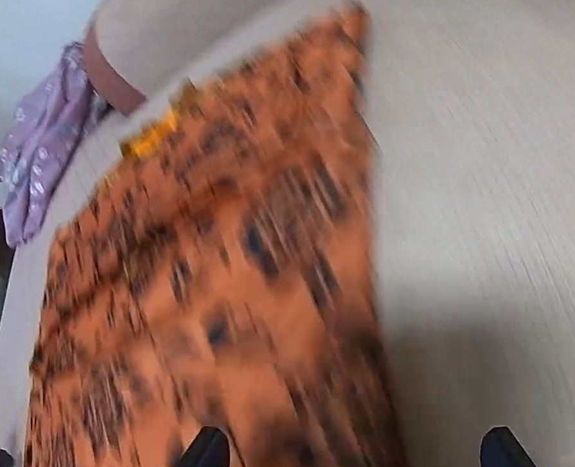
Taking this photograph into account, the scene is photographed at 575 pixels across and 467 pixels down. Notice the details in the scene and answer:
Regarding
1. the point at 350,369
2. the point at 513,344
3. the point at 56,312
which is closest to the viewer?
the point at 513,344

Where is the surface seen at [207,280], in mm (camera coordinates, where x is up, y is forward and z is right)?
(-27, 231, -48)

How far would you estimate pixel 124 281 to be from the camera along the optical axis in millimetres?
307

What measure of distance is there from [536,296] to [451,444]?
61 mm

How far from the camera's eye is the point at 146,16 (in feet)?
1.902

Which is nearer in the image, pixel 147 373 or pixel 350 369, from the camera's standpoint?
pixel 350 369

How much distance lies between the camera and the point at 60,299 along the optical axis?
0.405 metres

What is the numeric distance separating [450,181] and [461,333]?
0.232ft

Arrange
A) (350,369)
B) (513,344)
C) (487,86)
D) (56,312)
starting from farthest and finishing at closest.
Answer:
(56,312), (487,86), (350,369), (513,344)

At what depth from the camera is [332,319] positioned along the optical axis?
0.546ft

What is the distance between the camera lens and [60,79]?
0.713m

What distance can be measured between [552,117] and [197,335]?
217mm

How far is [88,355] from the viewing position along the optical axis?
0.995ft

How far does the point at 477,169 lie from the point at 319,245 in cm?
8.2

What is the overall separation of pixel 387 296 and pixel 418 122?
0.100 metres

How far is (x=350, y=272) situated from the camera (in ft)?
0.566

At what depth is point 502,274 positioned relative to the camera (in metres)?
0.129

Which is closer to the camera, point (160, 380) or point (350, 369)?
point (350, 369)

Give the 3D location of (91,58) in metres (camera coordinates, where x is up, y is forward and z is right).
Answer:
(0.362, 0.659, -0.393)

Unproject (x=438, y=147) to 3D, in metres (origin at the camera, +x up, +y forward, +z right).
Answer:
(0.044, 0.179, 0.071)

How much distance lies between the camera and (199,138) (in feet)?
1.025

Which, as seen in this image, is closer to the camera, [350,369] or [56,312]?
[350,369]

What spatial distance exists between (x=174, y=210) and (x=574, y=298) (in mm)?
266
